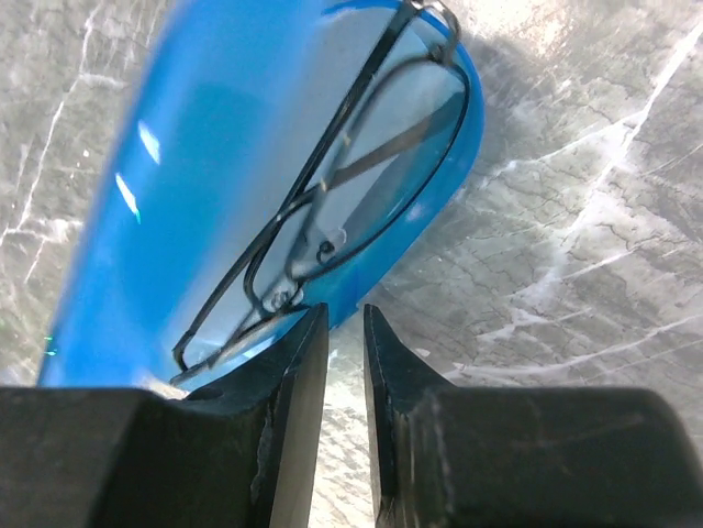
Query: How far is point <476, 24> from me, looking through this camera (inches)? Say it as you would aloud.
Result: four inches
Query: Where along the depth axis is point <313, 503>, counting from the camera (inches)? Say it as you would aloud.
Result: nine inches
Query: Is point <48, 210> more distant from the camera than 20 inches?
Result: no
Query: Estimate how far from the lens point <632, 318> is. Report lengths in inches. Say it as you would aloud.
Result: five inches
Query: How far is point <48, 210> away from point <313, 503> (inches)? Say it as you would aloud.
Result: nine inches
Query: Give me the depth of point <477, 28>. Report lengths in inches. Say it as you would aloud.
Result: four inches
